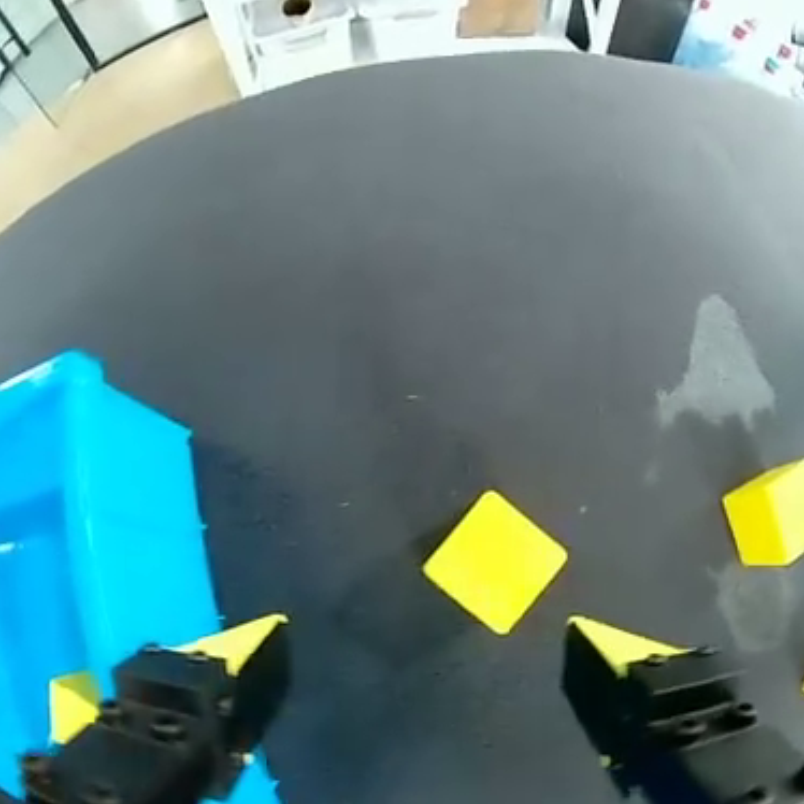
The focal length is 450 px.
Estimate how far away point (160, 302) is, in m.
0.176
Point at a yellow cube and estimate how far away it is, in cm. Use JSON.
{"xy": [495, 560], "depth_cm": 12.0}
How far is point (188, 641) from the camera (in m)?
0.119
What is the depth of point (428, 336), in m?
0.168
